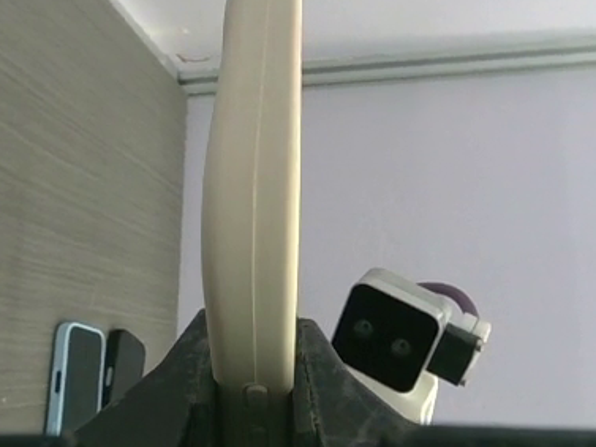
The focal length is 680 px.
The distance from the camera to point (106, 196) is 700 millimetres.
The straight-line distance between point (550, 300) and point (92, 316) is 544 millimetres.
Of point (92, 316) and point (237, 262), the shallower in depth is point (237, 262).
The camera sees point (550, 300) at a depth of 846 millimetres.
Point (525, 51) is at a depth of 894 millimetres.
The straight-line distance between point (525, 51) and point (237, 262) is 883 millimetres.
